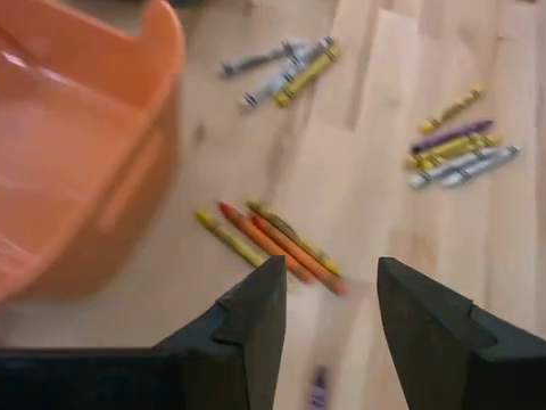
i need the depth for point <415, 358>
Use inches. Tell me briefly.
Point <415, 358> sits about 3.1in away.
Which is nearer to us in this shot, point <419, 103> or point <106, 265>? Tell me briefly.
Point <106, 265>.
How far does point <334, 289> lie from the point of view of this shot (inches)? Tell me briefly.
Depth: 10.8in.
Is point <445, 380> or is point <114, 310> the farther one from the camera? Tell me briefly.
That's point <114, 310>.
Point <115, 303> — depth (inches)? Tell me briefly.
I'd say 10.3in.
Measure the straight-line distance from point <334, 289> to point <115, 303>. Use inches. Tell me briefly.
About 6.1in apart.
